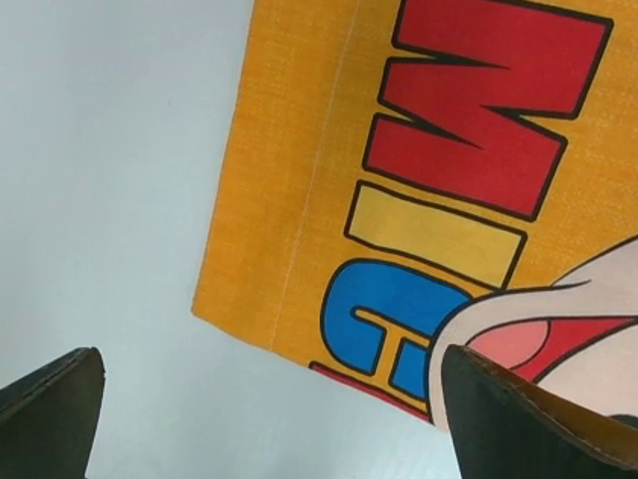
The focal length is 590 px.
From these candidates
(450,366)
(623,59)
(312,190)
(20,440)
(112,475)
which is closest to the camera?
(20,440)

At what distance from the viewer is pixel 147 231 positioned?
313 millimetres

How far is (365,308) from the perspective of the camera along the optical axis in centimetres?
28.0

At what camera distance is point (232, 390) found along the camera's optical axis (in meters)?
0.319

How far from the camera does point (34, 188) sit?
1.102ft

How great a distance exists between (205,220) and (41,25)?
0.136 meters

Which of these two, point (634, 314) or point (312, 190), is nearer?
point (634, 314)

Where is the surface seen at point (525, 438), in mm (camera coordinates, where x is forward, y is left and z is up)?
(101, -35, -34)

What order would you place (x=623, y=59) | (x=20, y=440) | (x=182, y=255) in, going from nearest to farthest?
(x=20, y=440) → (x=623, y=59) → (x=182, y=255)

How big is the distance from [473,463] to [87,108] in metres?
0.267

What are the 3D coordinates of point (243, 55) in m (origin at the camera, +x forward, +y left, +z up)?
(0.271, 0.035, 0.082)

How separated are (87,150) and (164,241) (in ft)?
0.216

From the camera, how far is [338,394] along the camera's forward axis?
0.296 m

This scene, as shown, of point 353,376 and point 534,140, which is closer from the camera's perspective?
point 534,140

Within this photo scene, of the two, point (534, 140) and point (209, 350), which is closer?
point (534, 140)

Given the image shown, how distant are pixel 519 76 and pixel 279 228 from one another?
0.120 m

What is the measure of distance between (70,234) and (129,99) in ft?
0.297

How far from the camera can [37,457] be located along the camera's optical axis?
10.3 centimetres

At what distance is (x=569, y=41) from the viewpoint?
225mm

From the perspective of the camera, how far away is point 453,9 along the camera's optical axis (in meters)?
0.236

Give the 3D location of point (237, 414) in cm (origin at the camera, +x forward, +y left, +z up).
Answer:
(32.2, 4.6, -9.8)

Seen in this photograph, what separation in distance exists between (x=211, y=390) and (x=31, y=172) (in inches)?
6.46

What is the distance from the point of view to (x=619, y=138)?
0.227m
